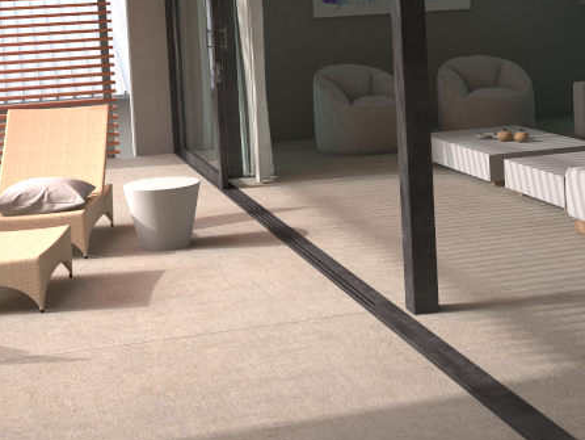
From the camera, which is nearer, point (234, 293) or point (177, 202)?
point (234, 293)

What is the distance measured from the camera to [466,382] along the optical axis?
452 cm

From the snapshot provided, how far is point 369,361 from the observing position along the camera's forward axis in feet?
16.1

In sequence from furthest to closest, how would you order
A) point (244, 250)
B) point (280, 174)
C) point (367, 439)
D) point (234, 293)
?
point (280, 174) → point (244, 250) → point (234, 293) → point (367, 439)

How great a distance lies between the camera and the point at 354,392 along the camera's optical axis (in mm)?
4577

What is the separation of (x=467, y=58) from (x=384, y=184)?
283 centimetres

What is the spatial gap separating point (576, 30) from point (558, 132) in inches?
65.8

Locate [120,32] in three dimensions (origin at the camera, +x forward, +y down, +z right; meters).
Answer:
(15.49, -2.51, -2.32)

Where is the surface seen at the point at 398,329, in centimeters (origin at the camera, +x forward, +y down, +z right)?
(526, 48, 47)

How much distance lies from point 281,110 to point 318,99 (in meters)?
1.13

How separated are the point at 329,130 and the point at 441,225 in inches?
133

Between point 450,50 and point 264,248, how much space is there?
18.5 ft

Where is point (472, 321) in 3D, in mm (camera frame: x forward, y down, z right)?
(5314, 450, 814)

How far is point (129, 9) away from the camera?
11.2 metres

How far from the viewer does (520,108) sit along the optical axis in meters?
10.7

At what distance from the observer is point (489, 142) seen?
9098 millimetres

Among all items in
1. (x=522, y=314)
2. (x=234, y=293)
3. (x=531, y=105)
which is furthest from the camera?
(x=531, y=105)

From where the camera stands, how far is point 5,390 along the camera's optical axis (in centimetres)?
485

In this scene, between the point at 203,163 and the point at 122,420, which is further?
the point at 203,163

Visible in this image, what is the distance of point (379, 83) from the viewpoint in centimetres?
1095

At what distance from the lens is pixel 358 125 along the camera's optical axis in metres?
10.4

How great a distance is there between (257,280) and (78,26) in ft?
32.5
